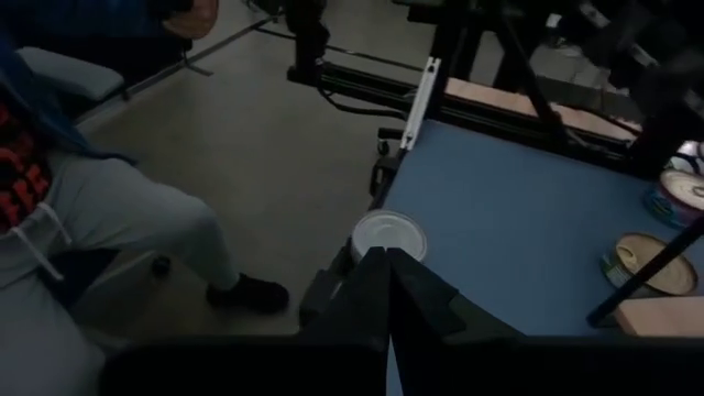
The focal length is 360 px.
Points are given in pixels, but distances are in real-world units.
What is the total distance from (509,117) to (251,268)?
102.5cm

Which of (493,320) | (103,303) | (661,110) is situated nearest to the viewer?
(493,320)

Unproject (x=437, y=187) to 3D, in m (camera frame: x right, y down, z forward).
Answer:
(0.114, -0.017, 0.500)

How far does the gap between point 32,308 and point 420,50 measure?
2943mm

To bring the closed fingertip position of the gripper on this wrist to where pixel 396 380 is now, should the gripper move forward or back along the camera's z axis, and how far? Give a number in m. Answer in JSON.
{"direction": "forward", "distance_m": 0.205}

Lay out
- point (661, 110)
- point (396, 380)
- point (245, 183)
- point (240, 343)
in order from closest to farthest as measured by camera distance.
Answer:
point (240, 343) < point (396, 380) < point (661, 110) < point (245, 183)

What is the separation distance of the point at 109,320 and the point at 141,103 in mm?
1309

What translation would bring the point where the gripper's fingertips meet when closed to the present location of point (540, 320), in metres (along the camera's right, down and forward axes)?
(0.182, 0.107, 0.261)

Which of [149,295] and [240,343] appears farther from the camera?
[149,295]

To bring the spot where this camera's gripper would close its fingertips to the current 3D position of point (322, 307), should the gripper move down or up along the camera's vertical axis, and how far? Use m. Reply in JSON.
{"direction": "down", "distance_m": 0.073}

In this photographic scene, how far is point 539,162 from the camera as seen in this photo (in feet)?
1.850

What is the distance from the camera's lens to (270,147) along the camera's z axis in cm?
181.3

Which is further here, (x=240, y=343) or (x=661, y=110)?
(x=661, y=110)

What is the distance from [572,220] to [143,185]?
72.6 centimetres

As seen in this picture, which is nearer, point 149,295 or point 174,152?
point 149,295

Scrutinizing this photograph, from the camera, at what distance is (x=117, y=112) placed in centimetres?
188.6

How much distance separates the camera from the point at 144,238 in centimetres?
68.3

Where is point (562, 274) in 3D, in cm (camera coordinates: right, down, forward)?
(24.2, 8.7, 41.6)

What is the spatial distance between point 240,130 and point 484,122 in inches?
60.78

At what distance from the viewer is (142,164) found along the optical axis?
1636 millimetres

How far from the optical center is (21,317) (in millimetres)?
515

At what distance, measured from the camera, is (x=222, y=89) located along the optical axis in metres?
2.157

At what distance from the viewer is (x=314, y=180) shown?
1670 mm

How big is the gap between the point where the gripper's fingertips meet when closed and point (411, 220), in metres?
0.304

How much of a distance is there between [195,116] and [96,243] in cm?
146.8

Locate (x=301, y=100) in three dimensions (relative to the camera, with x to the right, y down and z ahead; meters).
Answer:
(-0.317, -0.593, 2.148)

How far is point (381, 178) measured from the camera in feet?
1.734
